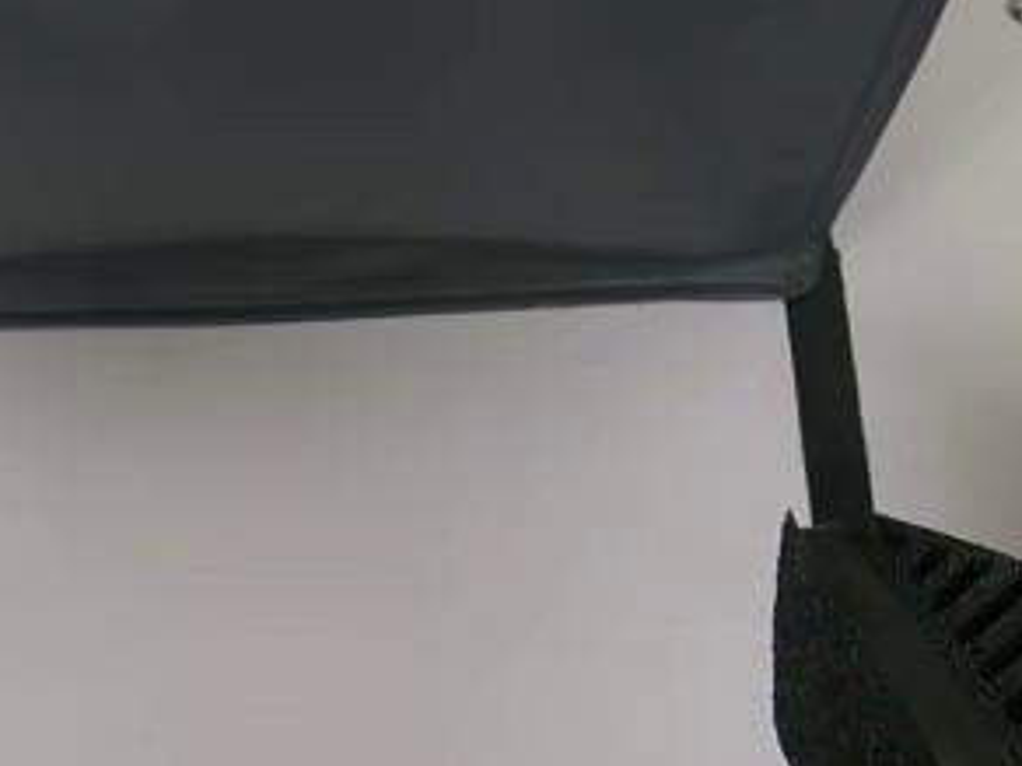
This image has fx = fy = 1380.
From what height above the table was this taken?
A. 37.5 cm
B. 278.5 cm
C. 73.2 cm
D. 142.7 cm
A.
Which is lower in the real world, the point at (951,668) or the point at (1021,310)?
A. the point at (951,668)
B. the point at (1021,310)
B.
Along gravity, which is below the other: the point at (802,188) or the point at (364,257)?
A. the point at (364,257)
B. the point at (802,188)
A.
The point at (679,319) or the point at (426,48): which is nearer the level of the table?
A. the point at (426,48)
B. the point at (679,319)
B.
